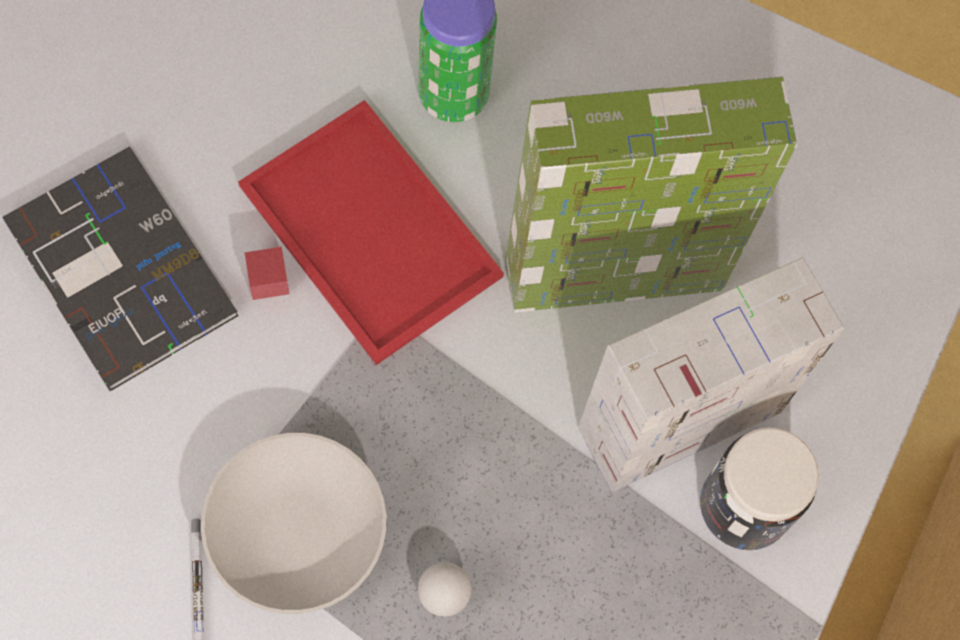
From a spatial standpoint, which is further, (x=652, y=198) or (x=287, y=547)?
(x=287, y=547)

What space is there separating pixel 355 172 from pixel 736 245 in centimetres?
34.8

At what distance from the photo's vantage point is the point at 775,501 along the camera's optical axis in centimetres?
130.0

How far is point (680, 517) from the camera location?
55.47 inches

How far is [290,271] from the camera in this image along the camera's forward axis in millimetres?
1467

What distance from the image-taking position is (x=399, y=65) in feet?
5.049

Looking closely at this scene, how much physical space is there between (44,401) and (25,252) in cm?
13.2

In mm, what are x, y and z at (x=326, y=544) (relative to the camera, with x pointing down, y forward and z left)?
(183, 1382, 125)

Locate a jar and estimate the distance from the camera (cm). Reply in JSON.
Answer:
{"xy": [456, 57], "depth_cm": 140.2}

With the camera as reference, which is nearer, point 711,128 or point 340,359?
point 711,128

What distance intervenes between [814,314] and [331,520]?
0.431 meters

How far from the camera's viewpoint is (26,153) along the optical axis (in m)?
1.493

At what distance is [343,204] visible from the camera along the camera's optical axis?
1.485m

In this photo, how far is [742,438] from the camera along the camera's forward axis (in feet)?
4.319

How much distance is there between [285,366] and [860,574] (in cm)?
101.8

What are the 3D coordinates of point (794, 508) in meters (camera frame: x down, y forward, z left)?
(0.145, 1.298, -0.242)

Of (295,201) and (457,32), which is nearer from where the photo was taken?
(457,32)

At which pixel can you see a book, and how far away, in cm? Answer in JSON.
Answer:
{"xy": [120, 268], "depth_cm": 144.8}

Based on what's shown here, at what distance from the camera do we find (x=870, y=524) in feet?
7.177
